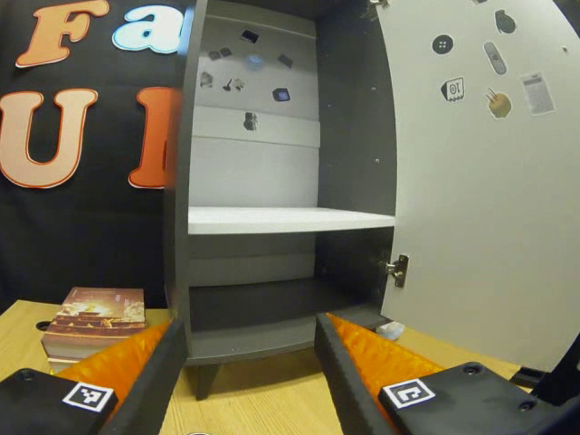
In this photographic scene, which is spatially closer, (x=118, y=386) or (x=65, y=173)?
(x=118, y=386)

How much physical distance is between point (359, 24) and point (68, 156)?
81.6cm

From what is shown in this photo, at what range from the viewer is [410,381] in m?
0.080

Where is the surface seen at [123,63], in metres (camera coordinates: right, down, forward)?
(-0.452, -0.485, 0.600)

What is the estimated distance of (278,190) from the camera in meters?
0.656

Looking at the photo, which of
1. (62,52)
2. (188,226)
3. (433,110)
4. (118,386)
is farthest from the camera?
(62,52)

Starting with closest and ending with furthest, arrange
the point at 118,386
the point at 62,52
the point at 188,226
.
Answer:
the point at 118,386, the point at 188,226, the point at 62,52

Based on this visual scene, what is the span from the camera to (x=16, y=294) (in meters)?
0.540

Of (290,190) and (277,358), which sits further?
(290,190)

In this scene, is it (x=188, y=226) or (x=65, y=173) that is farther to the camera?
(x=65, y=173)

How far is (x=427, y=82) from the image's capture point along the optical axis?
1.251ft

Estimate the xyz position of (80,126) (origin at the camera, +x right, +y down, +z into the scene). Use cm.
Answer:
(-54.3, -26.6, 57.8)

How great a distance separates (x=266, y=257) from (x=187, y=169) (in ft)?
1.264

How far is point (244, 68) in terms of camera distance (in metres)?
0.590

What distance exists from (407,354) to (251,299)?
0.466 metres

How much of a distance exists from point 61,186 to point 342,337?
779 mm

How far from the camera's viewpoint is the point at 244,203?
625mm

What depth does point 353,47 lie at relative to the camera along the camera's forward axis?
0.539 metres

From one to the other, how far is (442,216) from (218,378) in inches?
19.08

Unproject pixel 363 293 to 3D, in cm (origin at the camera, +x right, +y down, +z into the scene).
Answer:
(14.4, 16.6, 53.1)

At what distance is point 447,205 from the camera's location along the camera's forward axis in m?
0.375

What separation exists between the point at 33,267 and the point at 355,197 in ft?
2.831

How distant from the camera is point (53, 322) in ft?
1.070
